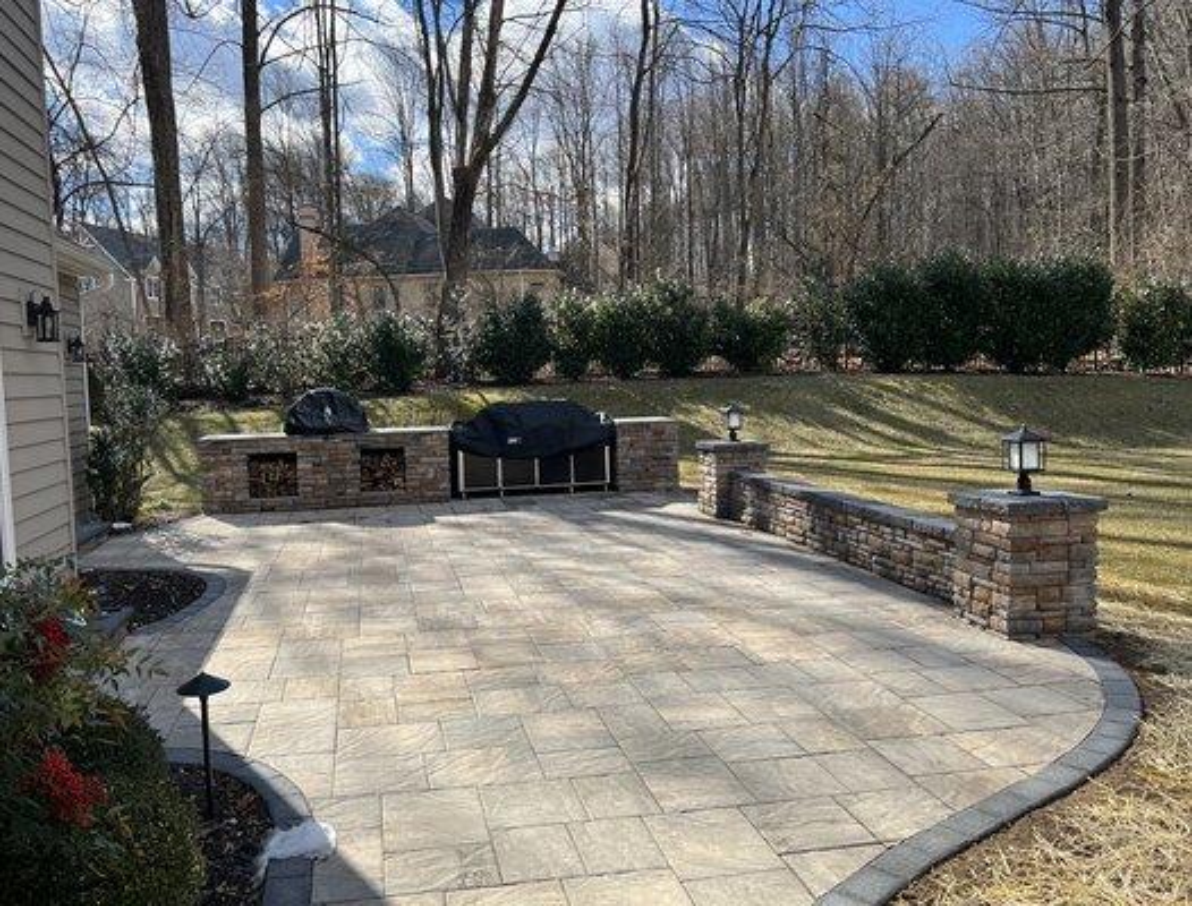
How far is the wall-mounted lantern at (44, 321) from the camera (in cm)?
550.8
